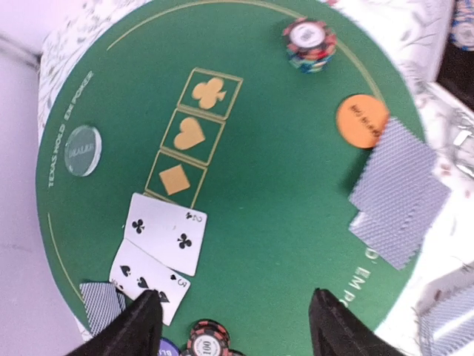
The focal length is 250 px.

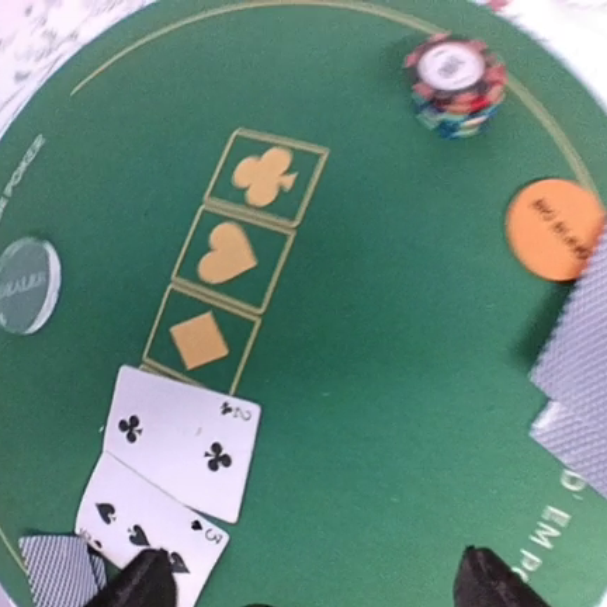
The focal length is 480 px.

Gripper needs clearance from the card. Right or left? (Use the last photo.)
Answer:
Right
